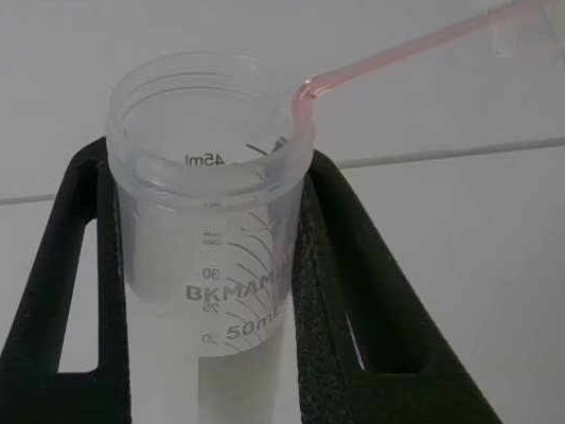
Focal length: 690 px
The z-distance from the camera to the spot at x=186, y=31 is 49.3 cm.
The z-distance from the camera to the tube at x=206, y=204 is 10.7 cm.
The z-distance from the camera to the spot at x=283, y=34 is 48.5 cm.
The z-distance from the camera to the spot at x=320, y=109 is 44.6 cm.
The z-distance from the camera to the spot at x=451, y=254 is 38.7 cm.
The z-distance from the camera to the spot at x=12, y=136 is 44.4 cm.
